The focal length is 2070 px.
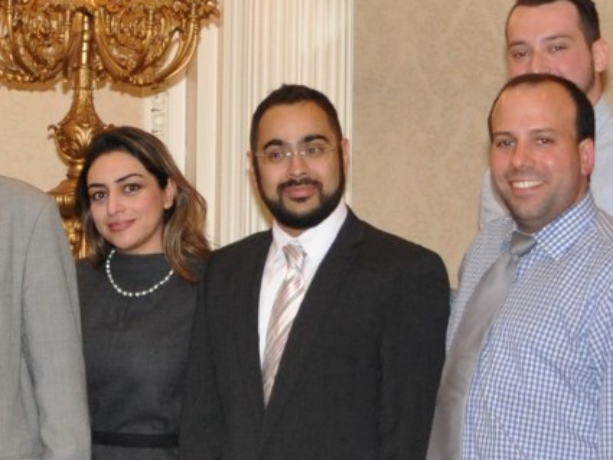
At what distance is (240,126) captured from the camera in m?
5.44

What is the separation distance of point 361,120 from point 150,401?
81.6 inches

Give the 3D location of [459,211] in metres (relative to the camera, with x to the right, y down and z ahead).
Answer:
(0.42, -0.05, 5.84)

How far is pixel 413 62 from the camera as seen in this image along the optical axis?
5.85m

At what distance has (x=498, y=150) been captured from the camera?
360cm

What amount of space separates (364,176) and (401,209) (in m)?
0.14

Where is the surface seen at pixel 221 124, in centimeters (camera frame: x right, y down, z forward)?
(-23, -28, 547)

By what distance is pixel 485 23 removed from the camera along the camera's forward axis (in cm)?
589

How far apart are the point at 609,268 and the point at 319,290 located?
513 mm

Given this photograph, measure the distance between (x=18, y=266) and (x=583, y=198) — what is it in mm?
1017

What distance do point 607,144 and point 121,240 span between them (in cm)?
104

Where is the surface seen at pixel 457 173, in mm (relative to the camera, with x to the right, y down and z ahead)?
(411, -154, 5841)

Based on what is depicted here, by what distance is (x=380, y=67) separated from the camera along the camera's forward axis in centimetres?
584

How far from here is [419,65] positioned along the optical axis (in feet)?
19.2

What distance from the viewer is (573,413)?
3.47 meters

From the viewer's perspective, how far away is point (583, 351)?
348 cm

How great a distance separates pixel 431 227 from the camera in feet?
19.1
